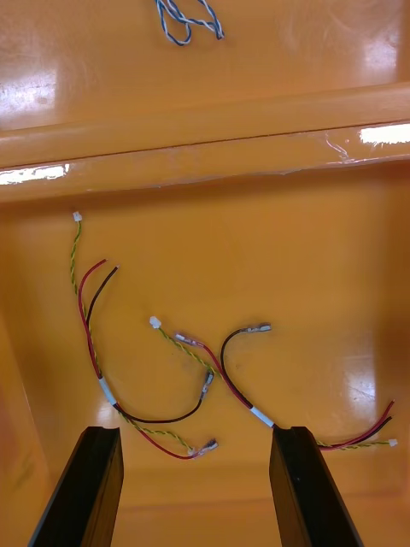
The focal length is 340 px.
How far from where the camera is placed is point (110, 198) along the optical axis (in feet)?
0.718

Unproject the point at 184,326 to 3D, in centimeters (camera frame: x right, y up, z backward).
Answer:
(-1.0, -3.9, -24.3)

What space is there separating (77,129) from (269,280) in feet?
0.490

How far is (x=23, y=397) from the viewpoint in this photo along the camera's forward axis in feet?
0.862

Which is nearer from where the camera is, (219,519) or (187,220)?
(187,220)

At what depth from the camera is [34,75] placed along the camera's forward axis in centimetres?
20.0

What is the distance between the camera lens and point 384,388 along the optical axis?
25.4 cm

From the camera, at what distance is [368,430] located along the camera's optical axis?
265 mm

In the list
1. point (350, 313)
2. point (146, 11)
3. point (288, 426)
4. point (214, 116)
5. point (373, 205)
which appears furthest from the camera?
point (288, 426)

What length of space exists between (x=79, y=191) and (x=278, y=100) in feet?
0.320

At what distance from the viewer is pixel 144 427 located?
268 millimetres

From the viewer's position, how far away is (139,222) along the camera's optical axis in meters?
0.223

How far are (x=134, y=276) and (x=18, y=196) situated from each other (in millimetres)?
94

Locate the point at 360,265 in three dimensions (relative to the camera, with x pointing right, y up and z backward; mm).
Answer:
(111, 5, -228)

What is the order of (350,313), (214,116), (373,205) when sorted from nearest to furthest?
(214,116)
(373,205)
(350,313)

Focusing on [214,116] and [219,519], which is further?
[219,519]

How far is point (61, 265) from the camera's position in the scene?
233mm

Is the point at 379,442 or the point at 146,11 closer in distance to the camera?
the point at 146,11

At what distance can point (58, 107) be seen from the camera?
0.671 feet

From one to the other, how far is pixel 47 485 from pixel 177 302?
0.199 m

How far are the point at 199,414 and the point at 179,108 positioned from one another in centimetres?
21.9

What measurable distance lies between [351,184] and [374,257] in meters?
0.053

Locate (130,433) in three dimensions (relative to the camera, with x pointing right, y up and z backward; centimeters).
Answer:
(-5.4, -12.9, -27.0)
